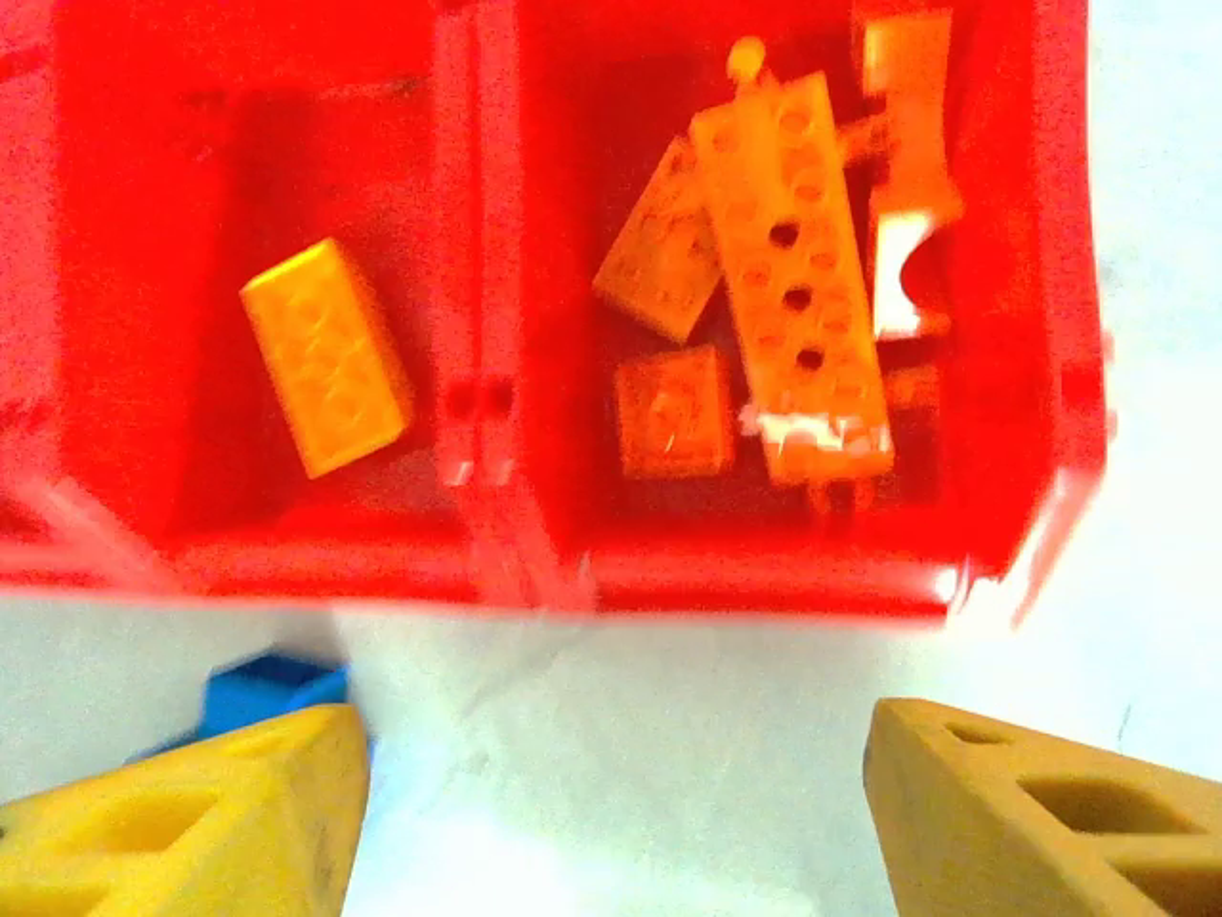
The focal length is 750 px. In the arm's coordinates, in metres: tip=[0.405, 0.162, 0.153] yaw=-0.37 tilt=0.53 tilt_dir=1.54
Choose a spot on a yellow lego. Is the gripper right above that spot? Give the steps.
Yellow lego: pixel (329, 358)
Going straight down, the gripper lands at: (686, 611)
Error right in the image ≈ -0.108 m
Error up in the image ≈ 0.072 m
Image right, in the arm's axes = (cos(yaw), sin(yaw)) = (cos(-0.37), sin(-0.37)) = (0.932, -0.362)
Image up, in the arm's axes = (-sin(yaw), cos(yaw)) = (0.362, 0.932)
Move = error right × image right + error up × image up = -0.108 × (0.932, -0.362) + 0.072 × (0.362, 0.932) = (-0.075, 0.106) m
New position = tip + move = (0.405, 0.162) + (-0.075, 0.106) = (0.330, 0.268) m
Distance to move = √((-0.075)² + 0.106²) = 0.130 m
Lined up (within 0.02 m)? 0.130 ≥ 0.02, so no
